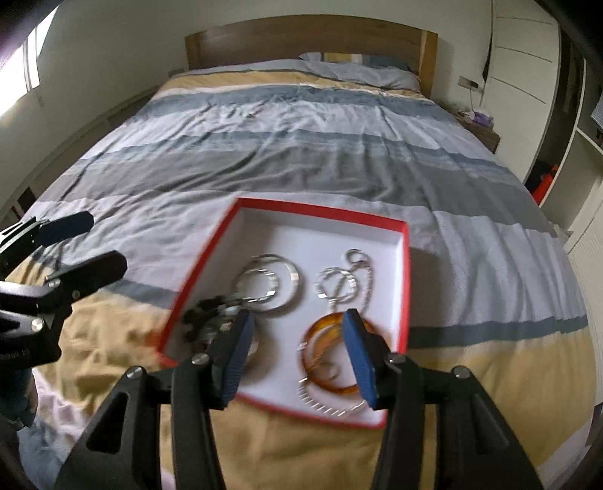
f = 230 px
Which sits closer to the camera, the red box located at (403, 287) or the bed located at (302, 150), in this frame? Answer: The red box.
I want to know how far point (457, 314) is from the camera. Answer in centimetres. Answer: Somewhere near 19.6 cm.
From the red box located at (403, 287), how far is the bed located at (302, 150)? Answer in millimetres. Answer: I get 331 mm.
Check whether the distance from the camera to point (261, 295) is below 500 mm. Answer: yep
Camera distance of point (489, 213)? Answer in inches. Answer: Approximately 11.5 in.
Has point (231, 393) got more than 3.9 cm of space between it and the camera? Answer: yep
